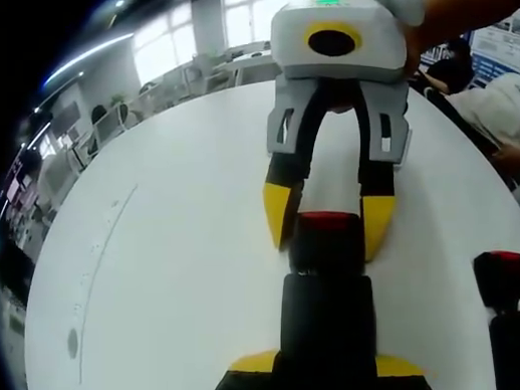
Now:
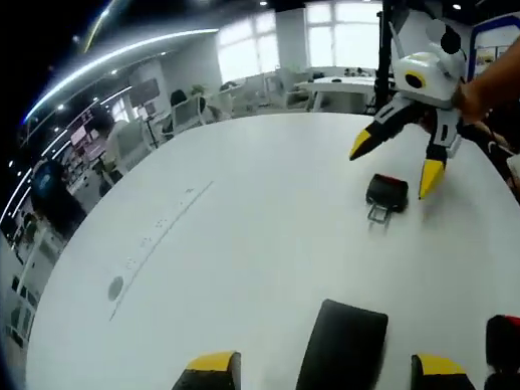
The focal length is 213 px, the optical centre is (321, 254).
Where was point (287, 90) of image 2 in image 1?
[206, 76]
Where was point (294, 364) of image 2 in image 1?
hidden
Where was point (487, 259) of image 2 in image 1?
[452, 199]
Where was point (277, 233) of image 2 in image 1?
[209, 222]
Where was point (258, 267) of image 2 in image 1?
[196, 269]
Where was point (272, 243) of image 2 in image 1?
[206, 236]
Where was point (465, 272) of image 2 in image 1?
[433, 217]
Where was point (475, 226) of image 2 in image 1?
[430, 166]
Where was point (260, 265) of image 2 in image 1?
[198, 266]
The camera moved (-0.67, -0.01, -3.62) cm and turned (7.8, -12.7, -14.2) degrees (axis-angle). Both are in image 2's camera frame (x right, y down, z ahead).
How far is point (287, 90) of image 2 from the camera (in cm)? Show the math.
Same point in image 1: (206, 76)
Lens distortion: too large to triangulate
Depth by eye ≈ 180.6 cm
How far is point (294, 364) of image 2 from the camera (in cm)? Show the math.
Same point in image 1: hidden, so can't triangulate
Depth by eye ≈ 15.1 cm
